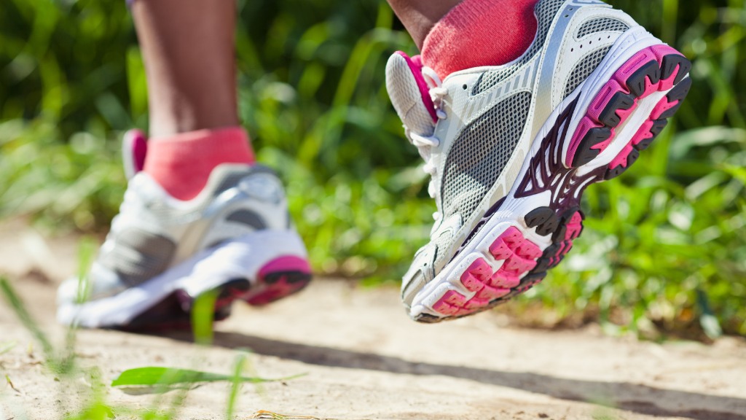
Q1. will need to grip the shoe upper located at (183,224), how wide is it
Report lengths in centimetres.
A1. 8 cm

Q2. Which one is closer to the lens, the shoe upper located at (183,224) or the pink rubber outsole located at (624,114), in this image?
A2. the pink rubber outsole

Q3. From the camera, how far is the grounded running shoe located at (189,250), in centimetres?
A3. 100 cm

